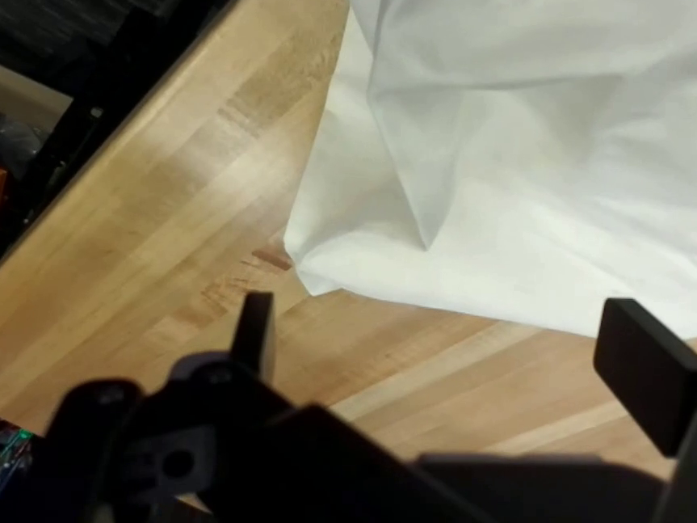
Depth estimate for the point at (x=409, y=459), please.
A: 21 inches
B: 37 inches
A

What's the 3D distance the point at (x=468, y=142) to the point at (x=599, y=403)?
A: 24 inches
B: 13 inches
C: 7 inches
B

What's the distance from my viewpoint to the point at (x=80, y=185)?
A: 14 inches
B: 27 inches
A

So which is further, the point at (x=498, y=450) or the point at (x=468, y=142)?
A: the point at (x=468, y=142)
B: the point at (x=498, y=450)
B

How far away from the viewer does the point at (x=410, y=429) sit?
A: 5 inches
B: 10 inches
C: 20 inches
C

